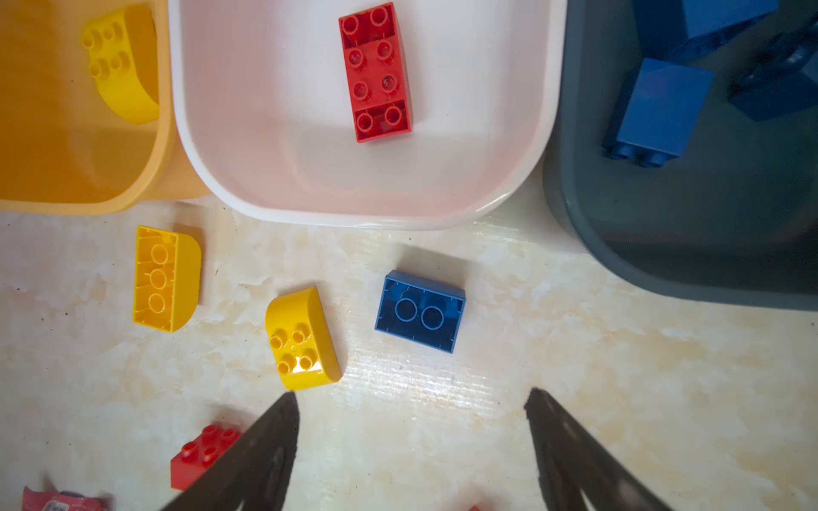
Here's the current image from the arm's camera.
- Which direction, right or left, is a sideways-moving arm going if it passes over the bigger blue brick near (686, 29) before the blue lego near (421, 305)?
- left
- If you subtract the horizontal image position of the blue lego near (421, 305) from that of the bigger blue brick near (686, 29), measured from the left edge, is the result positive?
- yes
